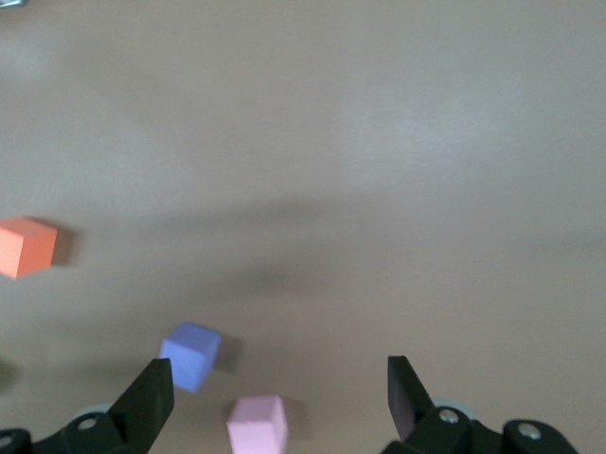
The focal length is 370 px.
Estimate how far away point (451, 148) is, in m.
0.450
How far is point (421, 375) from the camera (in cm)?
50.7
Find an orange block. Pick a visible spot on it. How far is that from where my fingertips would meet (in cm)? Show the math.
Where the fingertips would meet: pixel (281, 361), depth ≈ 16.4 cm
Orange block: pixel (26, 240), depth ≈ 49.2 cm
Ahead = object depth − fingertip depth = 49.2 − 16.4 = 32.8 cm
Right of the fingertips ≈ -36.8 cm
Down from the fingertips ≈ -4.3 cm
Total distance = √(ahead² + right² + down²) = √(32.8² + (-36.8)² + (-4.3)²) = 49.5 cm
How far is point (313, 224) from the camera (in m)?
0.489
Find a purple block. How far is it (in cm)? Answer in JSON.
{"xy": [258, 427], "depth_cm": 48.6}
